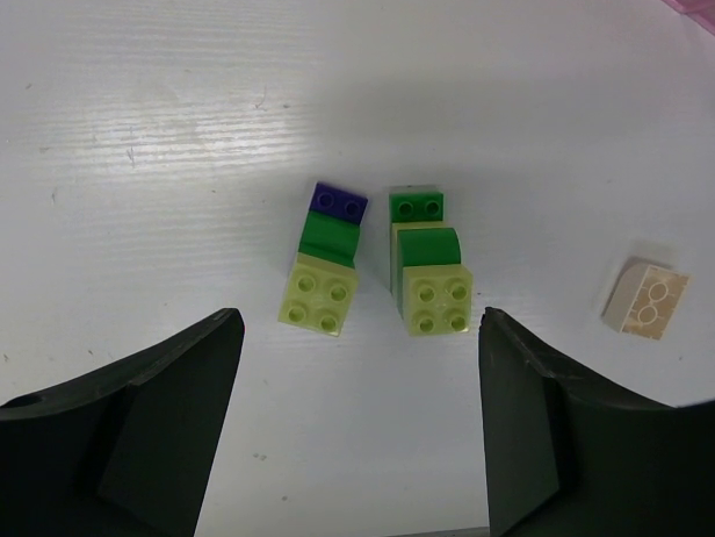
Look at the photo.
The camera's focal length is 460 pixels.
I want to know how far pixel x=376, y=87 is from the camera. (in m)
0.258 m.
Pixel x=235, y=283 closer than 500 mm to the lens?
Yes.
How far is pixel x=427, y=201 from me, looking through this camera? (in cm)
It's about 26.8 cm away.
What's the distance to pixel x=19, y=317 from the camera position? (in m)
Roughly 0.279 m from the viewpoint.
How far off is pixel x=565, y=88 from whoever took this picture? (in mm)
It's about 266 mm away.
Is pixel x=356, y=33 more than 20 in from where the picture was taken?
No.
